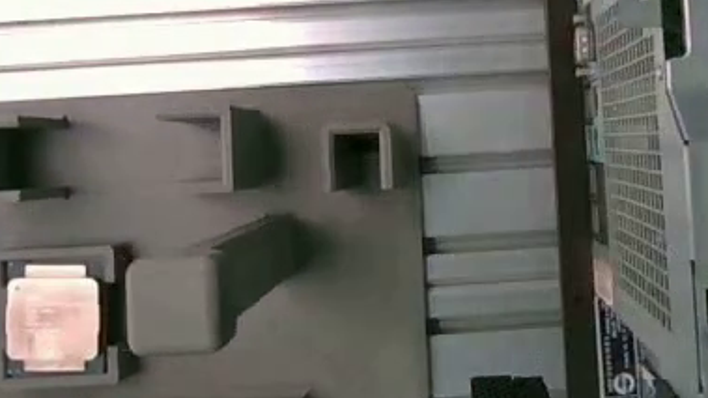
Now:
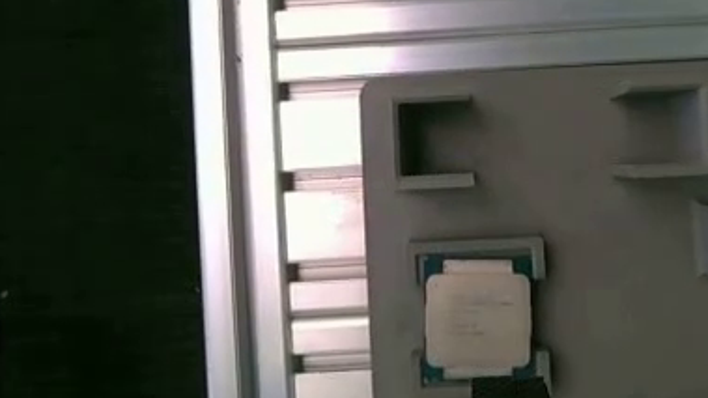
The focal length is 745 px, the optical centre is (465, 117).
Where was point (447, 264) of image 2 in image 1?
[28, 269]
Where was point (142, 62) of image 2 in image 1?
hidden
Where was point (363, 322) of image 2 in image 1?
out of view
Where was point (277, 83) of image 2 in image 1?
out of view
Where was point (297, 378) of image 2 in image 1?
out of view
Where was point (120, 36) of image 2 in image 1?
hidden
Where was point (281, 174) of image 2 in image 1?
out of view
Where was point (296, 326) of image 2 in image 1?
out of view
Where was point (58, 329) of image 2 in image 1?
out of view
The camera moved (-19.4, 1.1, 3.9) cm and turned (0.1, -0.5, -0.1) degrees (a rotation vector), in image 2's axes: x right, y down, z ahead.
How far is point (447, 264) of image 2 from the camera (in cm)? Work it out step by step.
Same point in image 1: (28, 269)
Lens distortion: small
Without the rotation = (28, 269) rotated by (-0.1, 0.5, 0.1) degrees = (36, 269)
Shift in x = 36 - 447 = -411 px
Pixels from centre = 36 - 465 = -429 px
Depth = (focal length * move right - pixels from centre * move ahead) / shift = (745 * (-19.4) - (-429) * 3.9) / (-411) = (-14453 - (-1673.1)) / (-411) = -12779.9 / (-411) = 31.1 cm
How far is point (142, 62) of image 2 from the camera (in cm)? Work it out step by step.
Same point in image 1: hidden, so can't triangulate
Depth by eye ≈ 117.5 cm
